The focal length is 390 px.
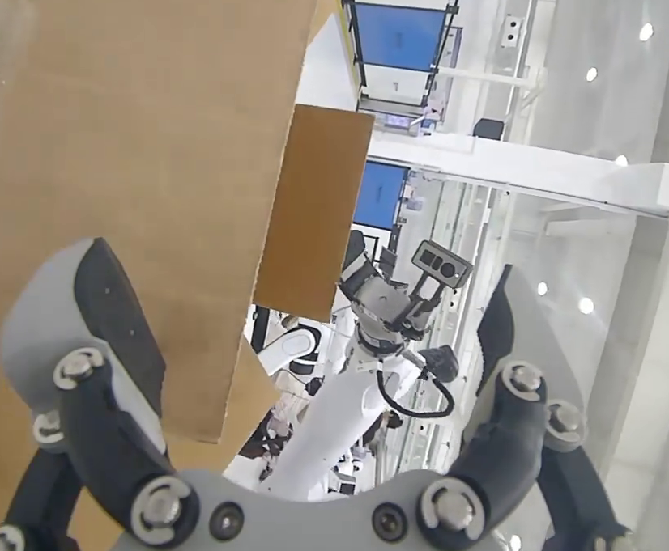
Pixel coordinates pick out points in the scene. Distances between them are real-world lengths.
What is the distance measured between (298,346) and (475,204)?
18.645 feet

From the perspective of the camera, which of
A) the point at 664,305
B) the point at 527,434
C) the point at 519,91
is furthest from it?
the point at 519,91

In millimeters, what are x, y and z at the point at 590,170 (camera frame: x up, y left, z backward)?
(1383, -3346, -5091)

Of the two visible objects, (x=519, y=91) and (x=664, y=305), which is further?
(x=519, y=91)

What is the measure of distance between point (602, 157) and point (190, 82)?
6.46m

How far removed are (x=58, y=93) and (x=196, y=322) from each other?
0.10 metres

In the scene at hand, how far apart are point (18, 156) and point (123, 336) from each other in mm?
92

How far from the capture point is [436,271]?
0.47 m

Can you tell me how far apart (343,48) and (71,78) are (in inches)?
182.21

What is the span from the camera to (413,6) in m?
3.42

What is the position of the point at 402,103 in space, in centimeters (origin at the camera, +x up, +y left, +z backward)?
(256.5, -101.2, -566.1)

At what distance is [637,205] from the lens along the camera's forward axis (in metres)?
4.85

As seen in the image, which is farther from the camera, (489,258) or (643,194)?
(489,258)

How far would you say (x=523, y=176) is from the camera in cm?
549.1

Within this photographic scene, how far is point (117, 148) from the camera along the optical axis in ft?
0.43

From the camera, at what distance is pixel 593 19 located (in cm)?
520.3

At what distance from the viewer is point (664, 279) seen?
15.223 ft

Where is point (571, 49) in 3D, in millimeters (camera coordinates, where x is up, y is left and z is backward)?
(3271, -3432, -5421)

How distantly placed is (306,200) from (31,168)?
1.002 ft

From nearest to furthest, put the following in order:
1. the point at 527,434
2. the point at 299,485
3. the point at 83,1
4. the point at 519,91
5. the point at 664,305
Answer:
the point at 527,434, the point at 83,1, the point at 299,485, the point at 664,305, the point at 519,91

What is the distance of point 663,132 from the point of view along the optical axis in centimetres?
448.7

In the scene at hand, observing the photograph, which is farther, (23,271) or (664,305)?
(664,305)

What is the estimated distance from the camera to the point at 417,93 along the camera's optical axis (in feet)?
16.96
